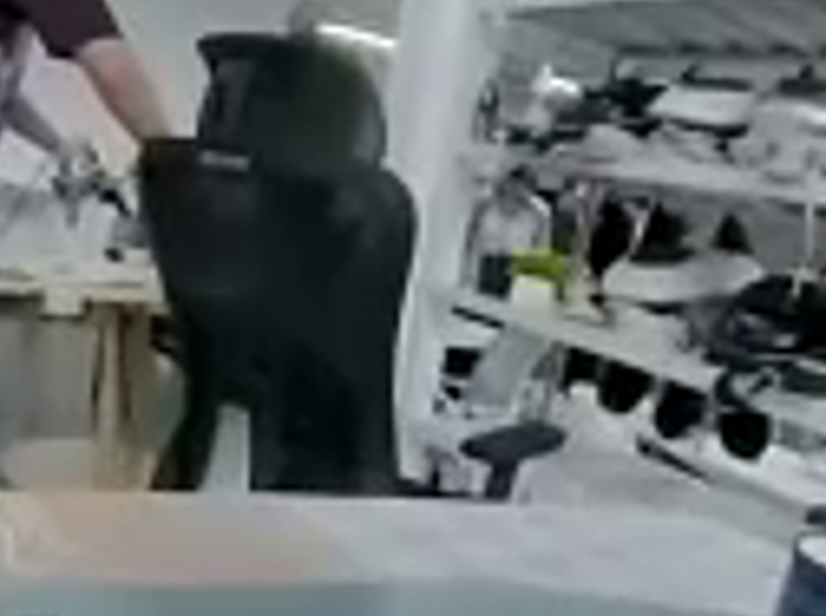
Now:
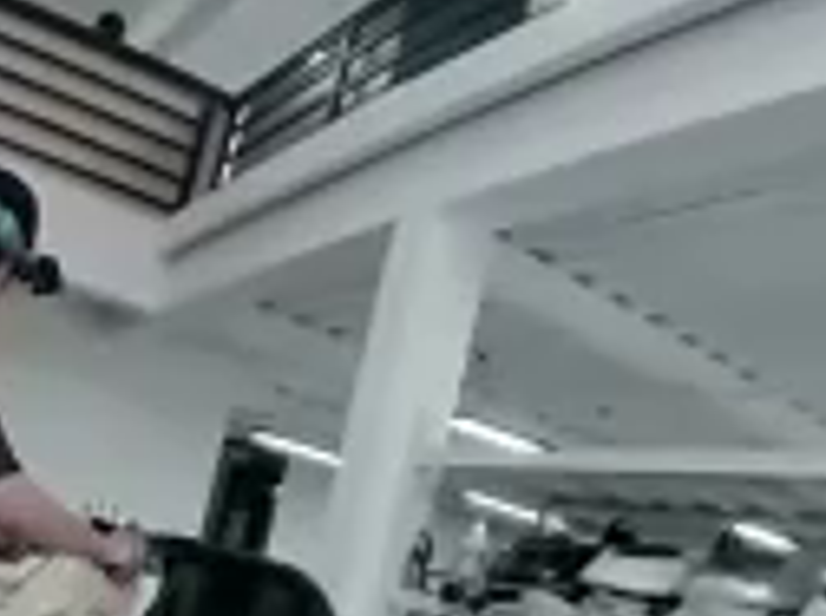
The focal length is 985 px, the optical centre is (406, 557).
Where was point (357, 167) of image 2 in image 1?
out of view
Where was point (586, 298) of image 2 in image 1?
out of view
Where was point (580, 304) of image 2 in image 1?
out of view
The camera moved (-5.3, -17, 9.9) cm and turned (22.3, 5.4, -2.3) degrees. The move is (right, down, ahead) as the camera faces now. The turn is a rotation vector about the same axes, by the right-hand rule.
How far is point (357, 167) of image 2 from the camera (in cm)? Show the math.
Match in image 1: out of view, so can't triangulate
Depth by eye ≈ 343.7 cm
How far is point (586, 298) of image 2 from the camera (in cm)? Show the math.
Match in image 1: out of view, so can't triangulate
Depth by eye ≈ 399.5 cm
